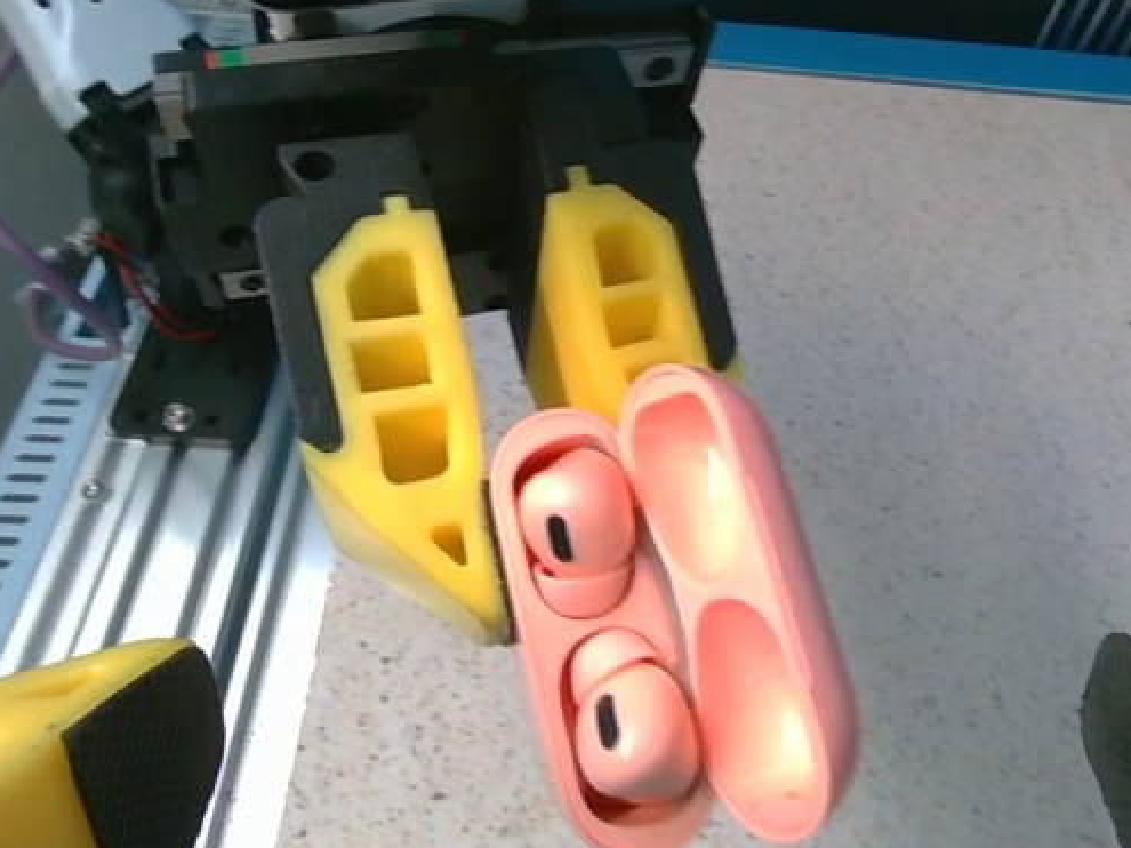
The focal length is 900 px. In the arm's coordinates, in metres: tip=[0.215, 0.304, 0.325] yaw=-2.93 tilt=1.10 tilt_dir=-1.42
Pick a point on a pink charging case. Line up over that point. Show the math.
Pink charging case: at (723, 595)
Going straight down, the gripper lands at: (633, 729)
Error right in the image ~ 0.010 m
Error up in the image ~ 0.014 m
Image right, in the arm's axes = (cos(yaw), sin(yaw)) = (cos(-2.93), sin(-2.93)) = (-0.978, -0.210)
Image up, in the arm's axes = (-sin(yaw), cos(yaw)) = (0.210, -0.978)
Move = error right * image right + error up * image up = 0.010 * (-0.978, -0.210) + 0.014 * (0.210, -0.978) = (-0.007, -0.016) m
New position = tip + move = (0.215, 0.304) + (-0.007, -0.016) = (0.208, 0.288) m
Length of the move = sqrt((-0.007)**2 + (-0.016)**2) = 0.017 m
Already lined up (within 0.02 m)? 0.017 < 0.02, so yes
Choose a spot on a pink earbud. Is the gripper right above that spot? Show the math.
Pink earbud: at (576, 504)
Going straight down, the gripper lands at: (633, 729)
Error right in the image ~ -0.009 m
Error up in the image ~ 0.025 m
Image right, in the arm's axes = (cos(yaw), sin(yaw)) = (cos(-2.93), sin(-2.93)) = (-0.978, -0.210)
Image up, in the arm's axes = (-sin(yaw), cos(yaw)) = (0.210, -0.978)
Move = error right * image right + error up * image up = -0.009 * (-0.978, -0.210) + 0.025 * (0.210, -0.978) = (0.014, -0.023) m
New position = tip + move = (0.215, 0.304) + (0.014, -0.023) = (0.229, 0.281) m
Length of the move = sqrt(0.014**2 + (-0.023)**2) = 0.027 m
Lined up (within 0.02 m)? 0.027 >= 0.02, so no
